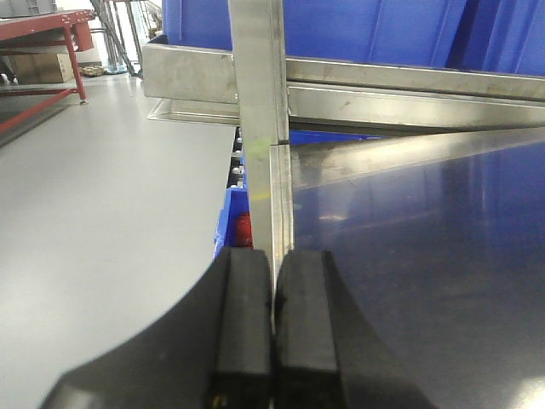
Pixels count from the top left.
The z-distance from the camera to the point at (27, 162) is two hundred forty-five centimetres.
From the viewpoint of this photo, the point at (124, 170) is two hundred twenty-nine centimetres away.
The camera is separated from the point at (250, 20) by forty-nine centimetres.
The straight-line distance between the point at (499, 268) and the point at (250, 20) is thirty-six centimetres.
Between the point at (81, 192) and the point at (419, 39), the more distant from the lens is the point at (81, 192).
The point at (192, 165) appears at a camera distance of two hundred thirty-two centimetres.
